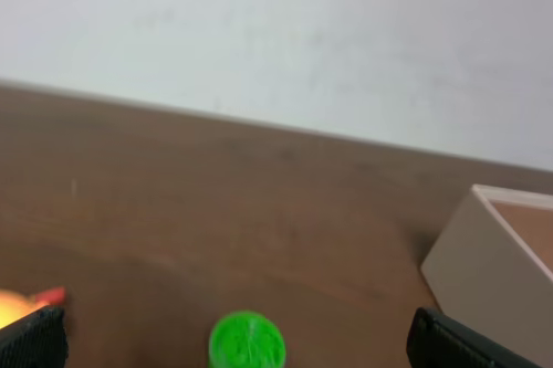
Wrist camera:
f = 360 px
(1) For alignment with the green round toy at <246, 347>, how should the TCP move across and up or down in its own frame (cm)?
Solution: 0.9 cm right, then 11.9 cm down
(2) find the forward offset of the green round toy at <246, 347> from the fingertips along the tool axis
[cm]
Solution: 9.8 cm
